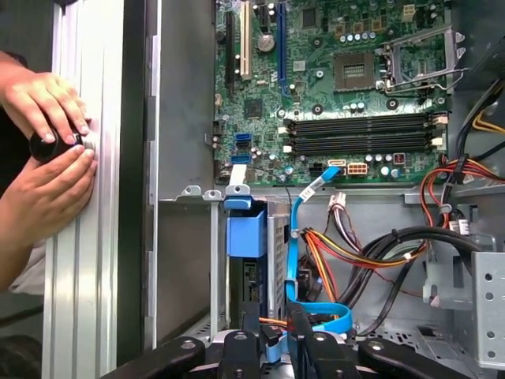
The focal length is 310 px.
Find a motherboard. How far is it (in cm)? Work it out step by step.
Pixel: (327, 83)
Opposite edges: (215, 92), (447, 92)
Apparent size = 447 − 215 = 232 px
True size ≈ 24.4 cm
Distance = focal length × true size ÷ apparent size = 310 × 24.4 ÷ 232 = 32.6 cm
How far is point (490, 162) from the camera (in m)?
0.297
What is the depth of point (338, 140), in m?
0.323
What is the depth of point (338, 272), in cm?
33.2
